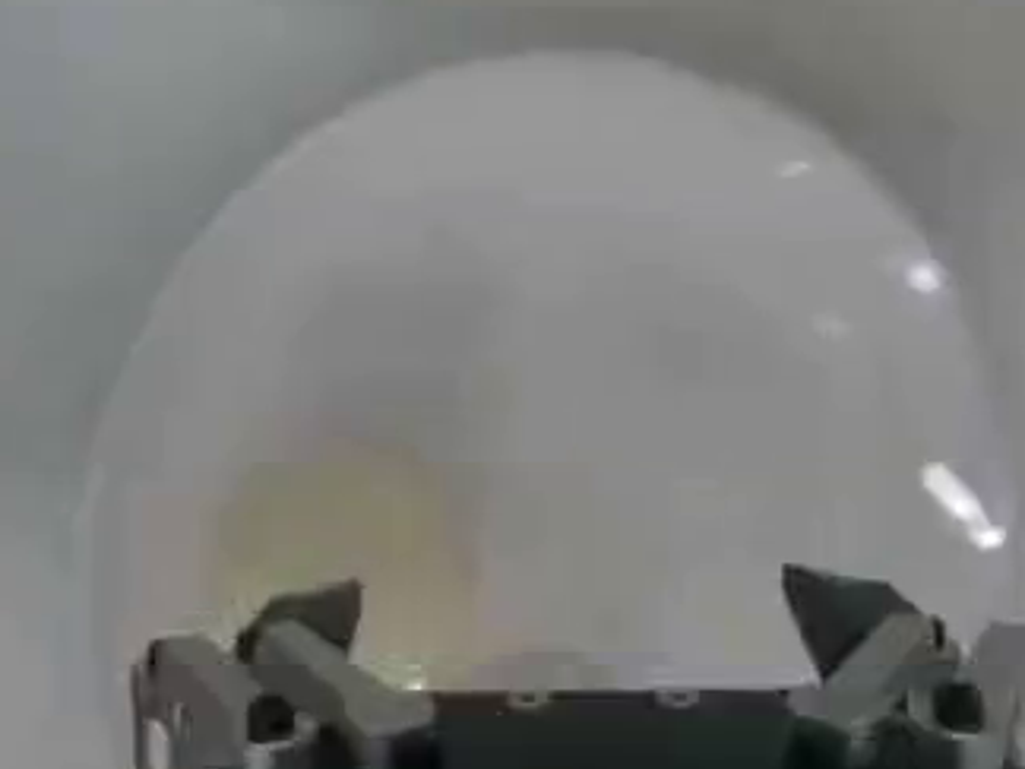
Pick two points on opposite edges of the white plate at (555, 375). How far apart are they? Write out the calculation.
Physical size ≈ 28.2 cm
Edge pixels: (128, 368), (972, 368)
Size in the image = 972 - 128 = 844 px
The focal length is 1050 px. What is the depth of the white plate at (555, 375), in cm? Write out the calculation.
Distance from the camera = focal length · physical size / size in the image = 1050 · 28.2 / 844 = 35.1 cm
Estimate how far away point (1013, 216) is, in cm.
39.8
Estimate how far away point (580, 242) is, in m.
0.343
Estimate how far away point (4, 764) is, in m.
0.301
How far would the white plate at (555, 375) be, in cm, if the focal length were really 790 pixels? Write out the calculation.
Distance from the camera = focal length · physical size / size in the image = 790 · 28.2 / 844 = 26.4 cm
